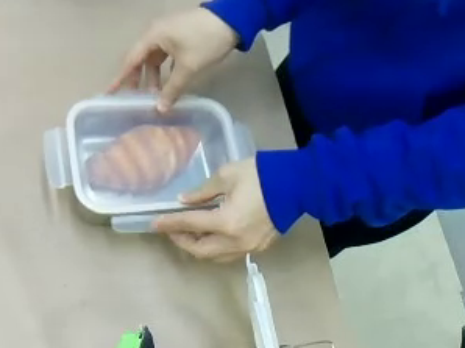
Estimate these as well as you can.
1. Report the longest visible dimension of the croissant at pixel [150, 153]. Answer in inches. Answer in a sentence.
From one end to the other, the croissant at pixel [150, 153] is roughly 4.6 in.
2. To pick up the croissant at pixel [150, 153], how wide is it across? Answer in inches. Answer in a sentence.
The span of the croissant at pixel [150, 153] from edge to edge is 3.0 in.
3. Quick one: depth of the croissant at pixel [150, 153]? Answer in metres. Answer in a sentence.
The croissant at pixel [150, 153] lies at roughly 0.614 m from the camera.
